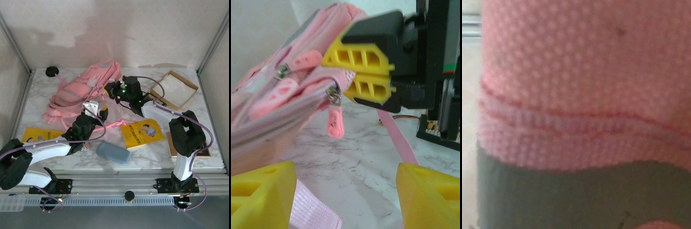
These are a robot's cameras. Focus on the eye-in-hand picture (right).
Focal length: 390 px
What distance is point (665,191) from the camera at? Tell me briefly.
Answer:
Looks like 6 cm.
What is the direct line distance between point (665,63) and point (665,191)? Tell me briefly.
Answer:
About 2 cm apart.
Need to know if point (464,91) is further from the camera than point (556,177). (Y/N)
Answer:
Y
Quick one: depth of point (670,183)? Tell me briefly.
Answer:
About 6 cm from the camera.
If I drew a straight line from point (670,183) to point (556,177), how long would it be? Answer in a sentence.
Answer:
That's roughly 2 cm.
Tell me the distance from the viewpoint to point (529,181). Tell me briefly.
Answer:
5 cm from the camera.
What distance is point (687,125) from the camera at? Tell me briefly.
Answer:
About 6 cm from the camera.
